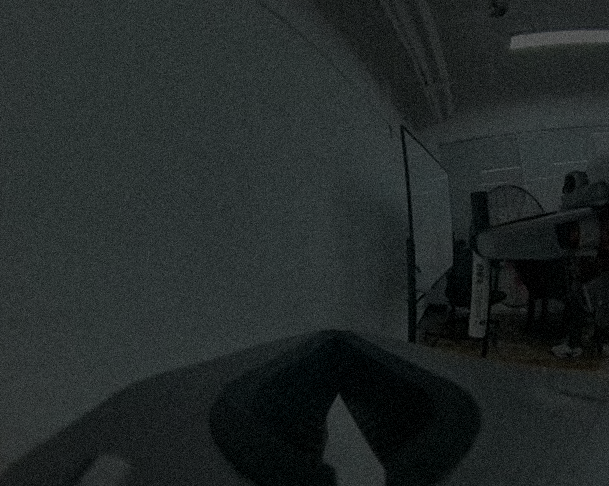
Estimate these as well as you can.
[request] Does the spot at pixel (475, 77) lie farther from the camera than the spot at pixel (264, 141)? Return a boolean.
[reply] True
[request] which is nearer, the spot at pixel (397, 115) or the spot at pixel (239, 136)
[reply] The spot at pixel (239, 136).
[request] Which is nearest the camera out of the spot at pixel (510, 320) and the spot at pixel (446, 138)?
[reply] The spot at pixel (510, 320).
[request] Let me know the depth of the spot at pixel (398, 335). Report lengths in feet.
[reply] 5.4 feet.
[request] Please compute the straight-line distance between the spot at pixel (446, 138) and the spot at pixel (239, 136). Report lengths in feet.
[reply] 9.4 feet.
